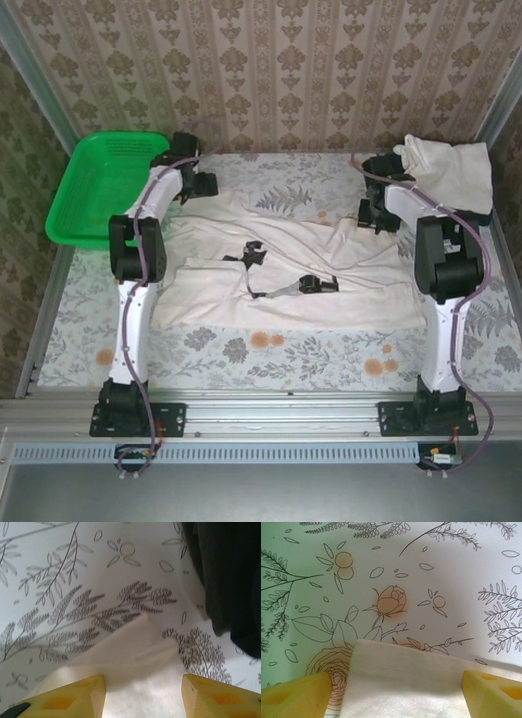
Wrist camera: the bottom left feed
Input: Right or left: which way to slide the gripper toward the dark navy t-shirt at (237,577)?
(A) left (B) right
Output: B
